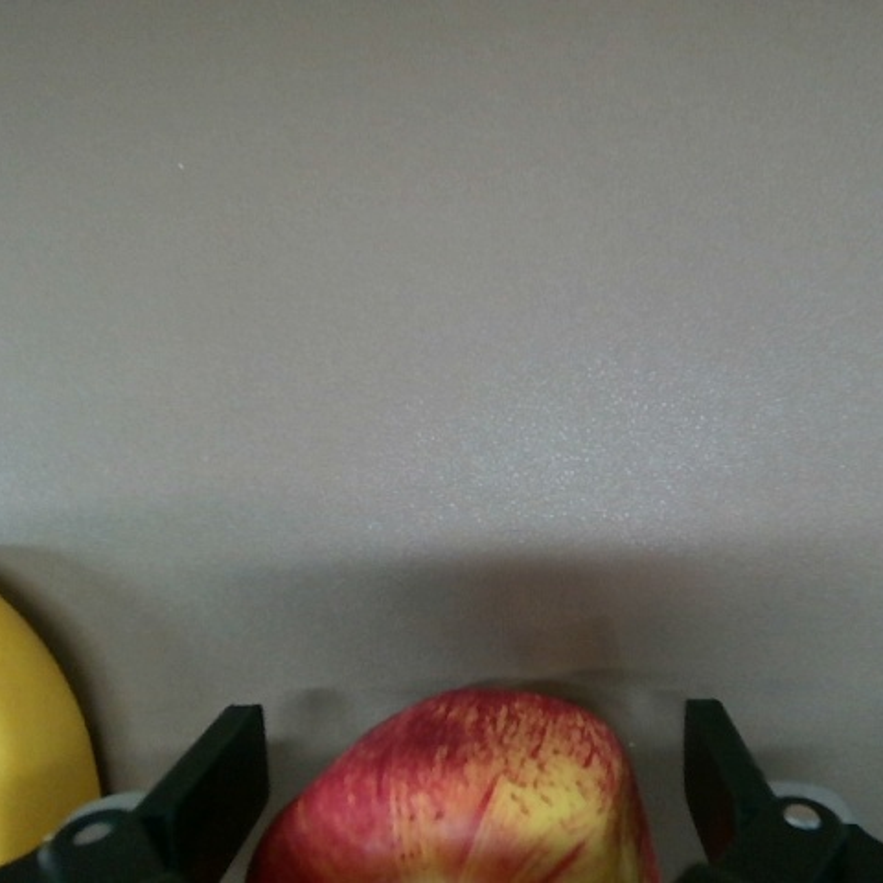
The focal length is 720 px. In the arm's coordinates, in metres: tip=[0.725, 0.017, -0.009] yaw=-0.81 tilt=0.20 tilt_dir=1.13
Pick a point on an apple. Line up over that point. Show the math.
Apple: at (455, 793)
Where the gripper would land: (479, 719)
Error right in the image: about 0.003 m
Error up in the image: about 0.002 m
Image right, in the arm's axes = (cos(yaw), sin(yaw)) = (cos(-0.81), sin(-0.81)) = (0.689, -0.724)
Image up, in the arm's axes = (-sin(yaw), cos(yaw)) = (0.724, 0.689)
Move = error right * image right + error up * image up = 0.003 * (0.689, -0.724) + 0.002 * (0.724, 0.689) = (0.004, -0.001) m
Goal = tip + move = (0.725, 0.017) + (0.004, -0.001) = (0.729, 0.016) m
Length of the move = sqrt(0.004^2 + (-0.001)^2) = 0.004 m
Lined up before moving (within 0.02 m)? 0.004 < 0.02, so yes
